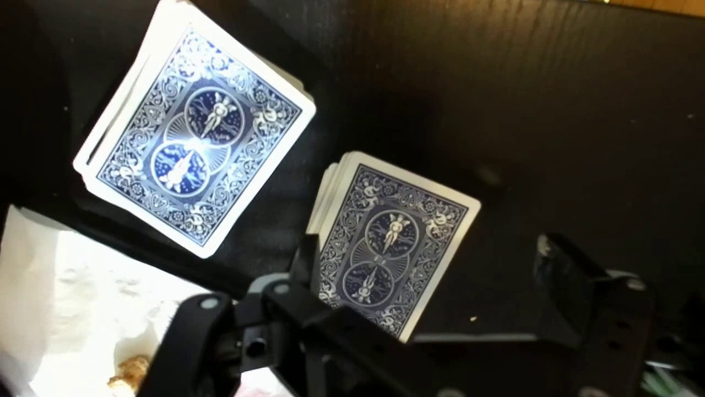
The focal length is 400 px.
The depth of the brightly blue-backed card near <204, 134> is 17.2 cm.
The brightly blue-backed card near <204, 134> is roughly 6.4 cm across.
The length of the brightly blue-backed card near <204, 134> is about 9.0 cm.
